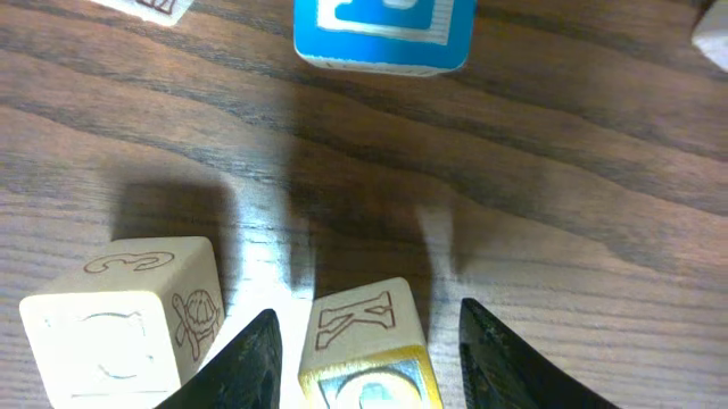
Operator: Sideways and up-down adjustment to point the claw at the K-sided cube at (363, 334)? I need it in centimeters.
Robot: right by 0.1 cm, up by 0.8 cm
